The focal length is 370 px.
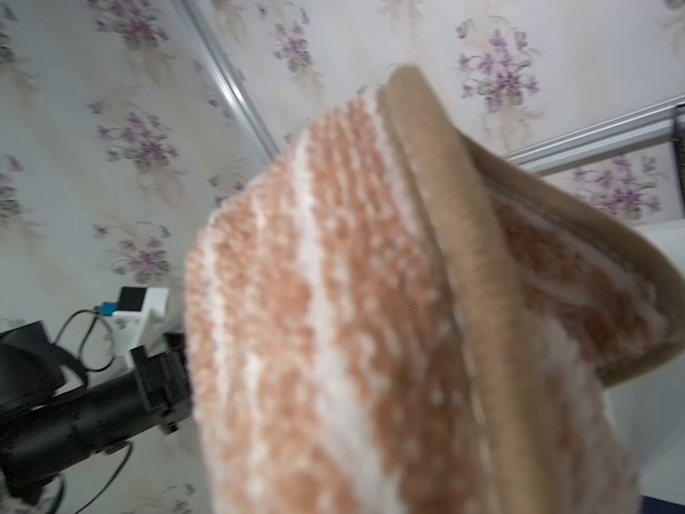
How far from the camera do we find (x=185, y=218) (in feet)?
2.575

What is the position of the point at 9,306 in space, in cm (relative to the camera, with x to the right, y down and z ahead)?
(-46.8, 6.9, 60.8)

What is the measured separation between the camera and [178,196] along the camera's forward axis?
2.567ft

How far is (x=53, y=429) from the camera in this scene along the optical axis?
0.350 metres

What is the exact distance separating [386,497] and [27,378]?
1.316ft

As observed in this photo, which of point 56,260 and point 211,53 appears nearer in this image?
point 56,260

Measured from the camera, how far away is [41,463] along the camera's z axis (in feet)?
1.125

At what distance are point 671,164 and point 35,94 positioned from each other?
92.8 centimetres

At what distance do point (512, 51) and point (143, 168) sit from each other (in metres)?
0.650

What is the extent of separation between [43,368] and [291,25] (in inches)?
24.54

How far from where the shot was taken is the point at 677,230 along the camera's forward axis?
0.841 feet

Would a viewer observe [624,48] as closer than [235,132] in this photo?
Yes

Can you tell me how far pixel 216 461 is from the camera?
0.207 ft

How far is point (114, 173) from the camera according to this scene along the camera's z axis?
2.353 ft

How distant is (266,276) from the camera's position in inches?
2.55

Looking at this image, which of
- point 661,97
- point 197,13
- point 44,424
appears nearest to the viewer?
point 44,424

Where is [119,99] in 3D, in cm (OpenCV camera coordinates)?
(-38.2, -25.5, 73.7)
